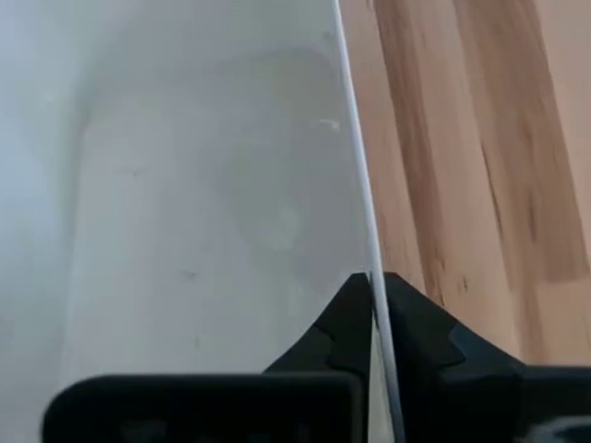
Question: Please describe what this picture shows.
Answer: A black gripper is closed around the edge of a pale, apparently empty container that rests on a wooden surface with light and dark brown strips.

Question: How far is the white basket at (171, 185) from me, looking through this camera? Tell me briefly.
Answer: About 24.8 cm from the camera.

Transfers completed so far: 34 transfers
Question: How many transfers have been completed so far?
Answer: 34 transfers

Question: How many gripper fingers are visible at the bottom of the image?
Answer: Two fingers

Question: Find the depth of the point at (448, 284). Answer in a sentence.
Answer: The point at (448, 284) sits about 21.3 cm away.

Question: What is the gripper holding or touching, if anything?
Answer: The rim of a white container

